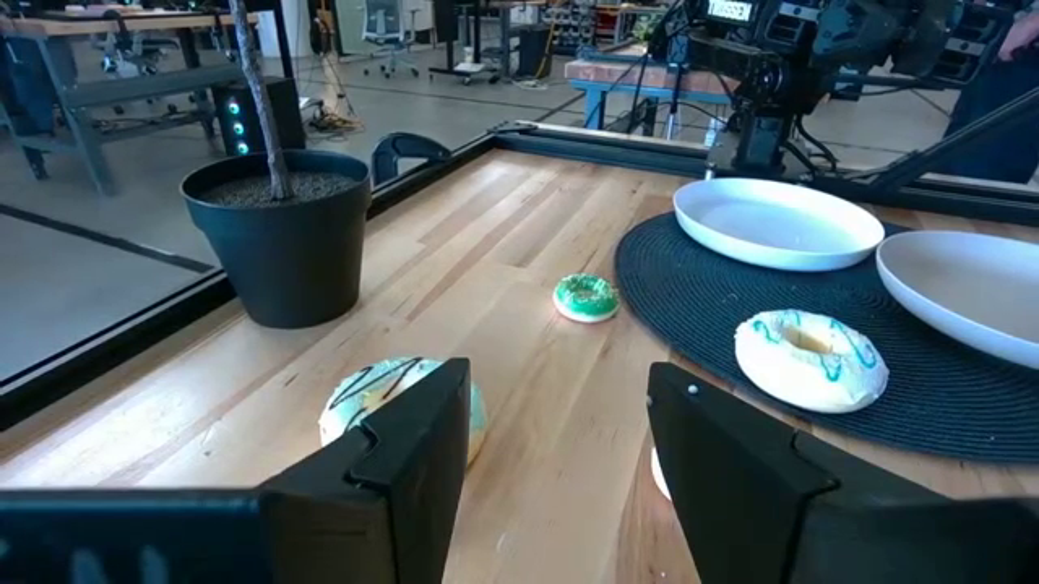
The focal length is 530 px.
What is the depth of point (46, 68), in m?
2.600
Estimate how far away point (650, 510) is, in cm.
25.2
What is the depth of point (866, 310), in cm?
40.8
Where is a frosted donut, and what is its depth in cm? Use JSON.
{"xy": [806, 357], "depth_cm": 30.6}
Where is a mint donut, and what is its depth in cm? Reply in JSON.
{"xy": [586, 300], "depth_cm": 38.9}
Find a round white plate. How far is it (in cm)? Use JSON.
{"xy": [781, 226], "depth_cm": 54.8}
